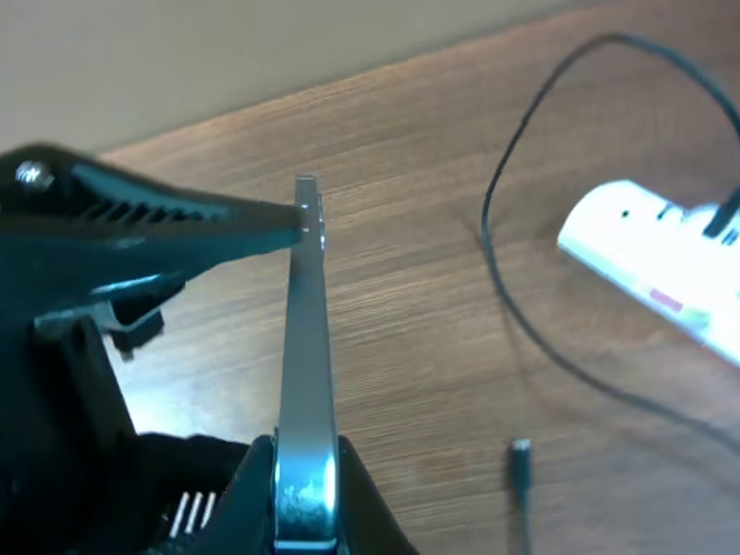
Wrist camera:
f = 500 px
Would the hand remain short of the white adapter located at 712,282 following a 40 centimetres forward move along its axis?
no
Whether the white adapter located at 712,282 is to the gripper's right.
yes
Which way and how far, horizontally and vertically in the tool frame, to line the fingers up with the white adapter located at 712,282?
23.6 centimetres right; 5.2 centimetres down
